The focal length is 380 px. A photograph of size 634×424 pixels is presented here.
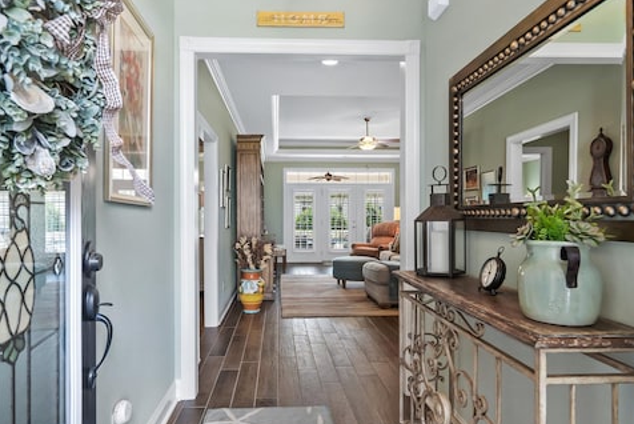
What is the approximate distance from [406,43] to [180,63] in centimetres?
146

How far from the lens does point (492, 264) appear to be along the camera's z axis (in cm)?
146

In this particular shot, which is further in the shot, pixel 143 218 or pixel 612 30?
pixel 143 218

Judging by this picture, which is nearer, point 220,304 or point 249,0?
point 249,0

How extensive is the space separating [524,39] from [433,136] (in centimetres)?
91

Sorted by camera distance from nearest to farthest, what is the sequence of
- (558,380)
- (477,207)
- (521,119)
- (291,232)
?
(558,380) < (521,119) < (477,207) < (291,232)

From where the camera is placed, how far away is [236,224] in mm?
5584

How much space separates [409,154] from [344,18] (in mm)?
968

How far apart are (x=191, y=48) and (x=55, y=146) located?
192 centimetres

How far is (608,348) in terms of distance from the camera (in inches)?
37.9

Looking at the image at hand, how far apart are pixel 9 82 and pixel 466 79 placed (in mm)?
1850

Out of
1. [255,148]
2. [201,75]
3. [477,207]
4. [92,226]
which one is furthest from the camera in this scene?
[255,148]

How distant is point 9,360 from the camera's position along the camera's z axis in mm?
845

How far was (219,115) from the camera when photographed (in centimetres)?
433

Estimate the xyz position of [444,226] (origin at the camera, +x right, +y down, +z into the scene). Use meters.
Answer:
(0.61, 0.07, 1.89)

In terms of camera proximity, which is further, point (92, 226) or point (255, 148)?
point (255, 148)

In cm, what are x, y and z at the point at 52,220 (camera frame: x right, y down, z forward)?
(-74, 2, 102)

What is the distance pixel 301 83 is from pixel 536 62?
9.99ft

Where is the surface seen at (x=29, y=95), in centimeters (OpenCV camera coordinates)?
(-50, -20, 63)

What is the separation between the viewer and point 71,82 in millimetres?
728

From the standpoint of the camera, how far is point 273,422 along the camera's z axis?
2.17 meters

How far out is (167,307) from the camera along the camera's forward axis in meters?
2.26

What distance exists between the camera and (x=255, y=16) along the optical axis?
95.7 inches
